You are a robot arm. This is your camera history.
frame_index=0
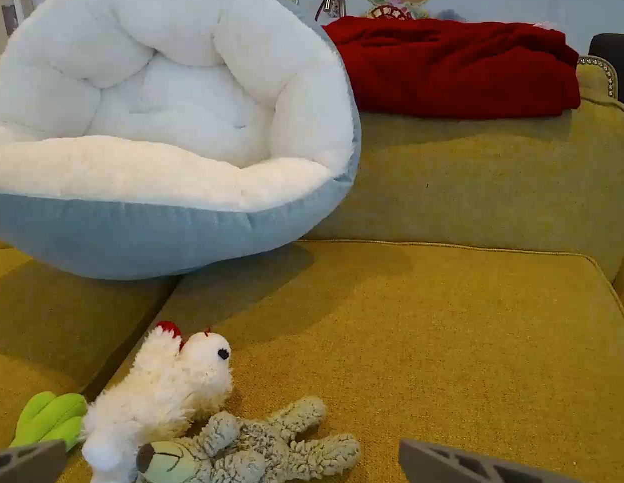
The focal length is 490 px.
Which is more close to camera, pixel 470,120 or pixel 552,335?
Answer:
I'd say pixel 552,335.
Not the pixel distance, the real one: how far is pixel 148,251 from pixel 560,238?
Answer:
Close to 58.0 cm.
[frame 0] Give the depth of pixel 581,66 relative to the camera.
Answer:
About 92.2 cm.
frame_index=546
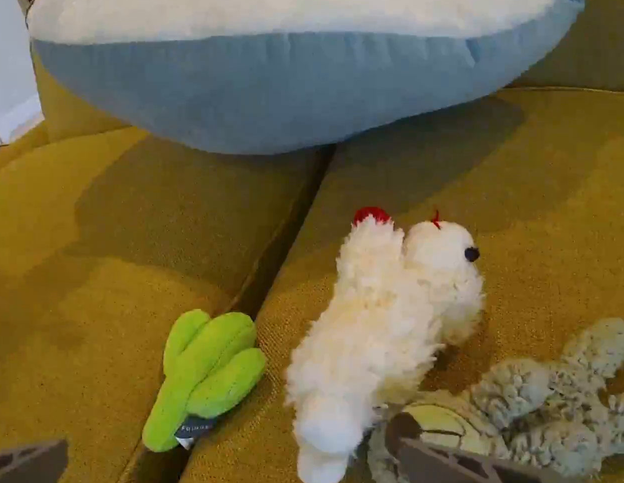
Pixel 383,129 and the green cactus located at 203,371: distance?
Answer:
I get 33.8 cm.
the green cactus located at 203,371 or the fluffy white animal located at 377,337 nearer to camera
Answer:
Should be the fluffy white animal.
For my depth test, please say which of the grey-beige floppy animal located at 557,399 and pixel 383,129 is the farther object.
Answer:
Pixel 383,129 is the more distant one.
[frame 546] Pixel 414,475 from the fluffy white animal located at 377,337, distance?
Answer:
That's roughly 12.1 cm.
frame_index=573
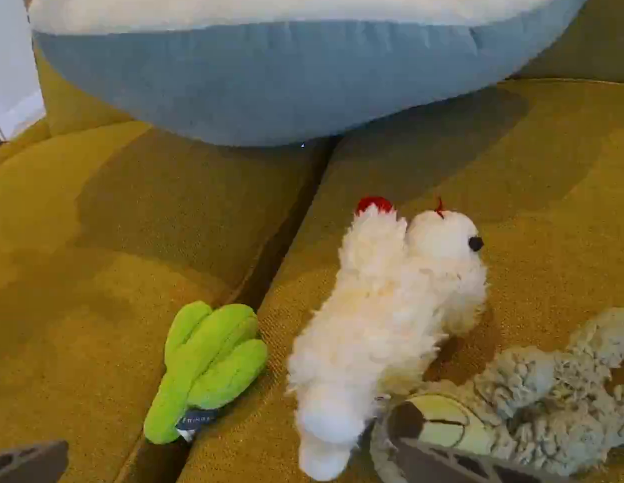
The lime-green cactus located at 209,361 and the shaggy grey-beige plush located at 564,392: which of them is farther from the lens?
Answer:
The farther one is the lime-green cactus.
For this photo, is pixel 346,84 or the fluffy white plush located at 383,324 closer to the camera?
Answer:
The fluffy white plush located at 383,324 is nearer.
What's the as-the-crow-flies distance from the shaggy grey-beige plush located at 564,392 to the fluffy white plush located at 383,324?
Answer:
roughly 8.2 cm
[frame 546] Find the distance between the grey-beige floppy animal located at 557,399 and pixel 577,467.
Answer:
About 3.1 cm, straight-line.
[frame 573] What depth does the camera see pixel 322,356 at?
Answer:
About 20.1 cm.
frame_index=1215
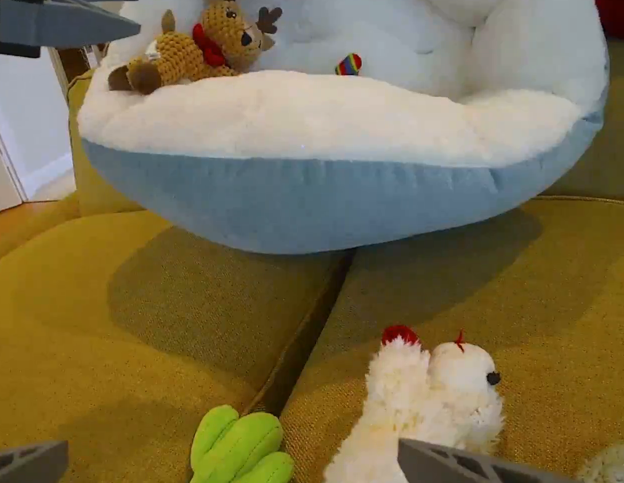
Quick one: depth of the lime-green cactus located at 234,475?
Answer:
I'd estimate 29.3 cm.
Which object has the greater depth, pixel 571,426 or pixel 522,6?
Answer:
That would be pixel 522,6.
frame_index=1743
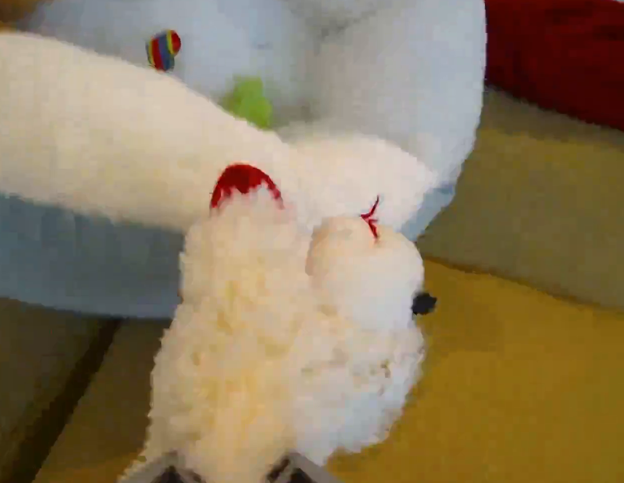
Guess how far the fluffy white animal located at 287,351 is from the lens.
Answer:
About 11.4 cm.
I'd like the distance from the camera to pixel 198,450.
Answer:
Pixel 198,450 sits about 10.2 cm away.
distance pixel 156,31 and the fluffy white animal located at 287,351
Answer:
roughly 40.8 cm
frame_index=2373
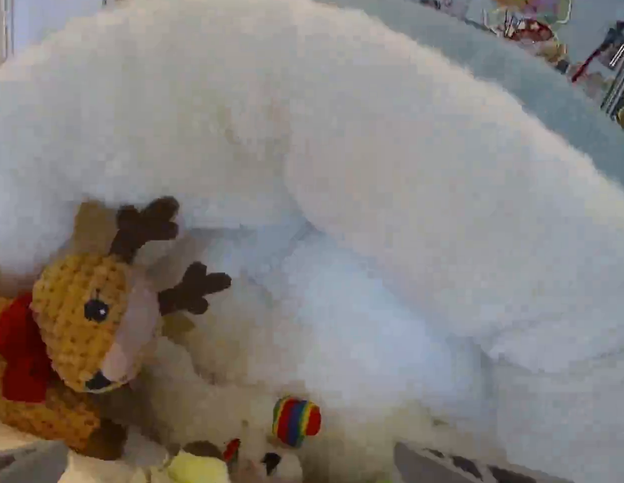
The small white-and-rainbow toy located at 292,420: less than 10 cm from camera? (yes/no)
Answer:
no
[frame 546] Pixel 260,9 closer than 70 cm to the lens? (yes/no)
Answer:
yes
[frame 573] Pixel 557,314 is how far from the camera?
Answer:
Depth: 28.1 cm.
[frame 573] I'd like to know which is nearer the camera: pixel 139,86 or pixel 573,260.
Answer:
Pixel 573,260 is the nearer one.
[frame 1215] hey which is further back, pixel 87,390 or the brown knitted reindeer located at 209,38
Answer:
The brown knitted reindeer located at 209,38 lies farther out.
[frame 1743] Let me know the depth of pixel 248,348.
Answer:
The camera is 11.3 cm from pixel 248,348.
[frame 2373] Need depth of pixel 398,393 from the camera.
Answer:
That's 32.1 cm.
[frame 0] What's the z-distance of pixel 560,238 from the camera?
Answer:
Approximately 73.0 cm.
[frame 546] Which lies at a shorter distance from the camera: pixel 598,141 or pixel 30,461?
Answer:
It's pixel 30,461.
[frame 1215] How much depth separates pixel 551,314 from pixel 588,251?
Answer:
6.9 cm.
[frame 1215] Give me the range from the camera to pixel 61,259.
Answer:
Around 62.3 cm.
